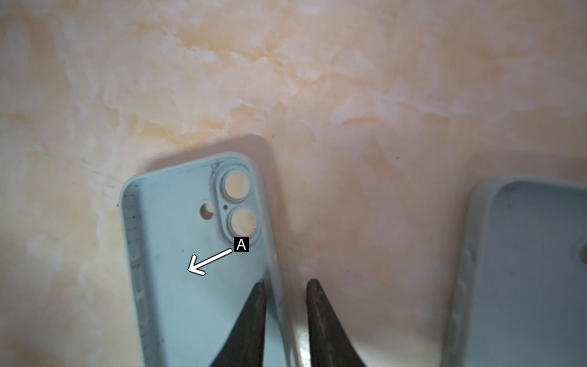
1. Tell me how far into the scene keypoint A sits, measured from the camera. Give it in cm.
Around 10.5 centimeters.
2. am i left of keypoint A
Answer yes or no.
no
